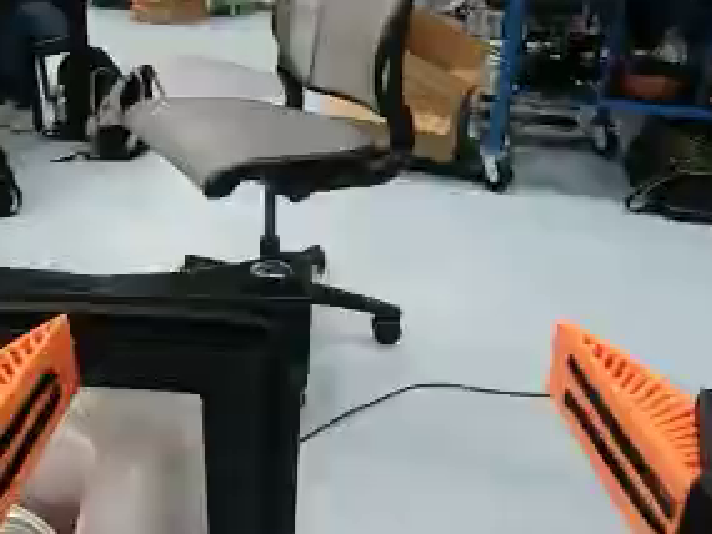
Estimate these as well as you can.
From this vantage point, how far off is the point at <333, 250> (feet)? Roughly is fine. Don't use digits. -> six feet
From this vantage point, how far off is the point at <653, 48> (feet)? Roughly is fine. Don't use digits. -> eight feet
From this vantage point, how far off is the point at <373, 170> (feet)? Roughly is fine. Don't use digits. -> four feet
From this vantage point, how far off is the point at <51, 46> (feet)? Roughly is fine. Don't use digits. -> eight feet
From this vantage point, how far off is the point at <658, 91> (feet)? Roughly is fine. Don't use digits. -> eight feet
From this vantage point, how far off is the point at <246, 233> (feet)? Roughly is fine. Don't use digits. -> seven feet
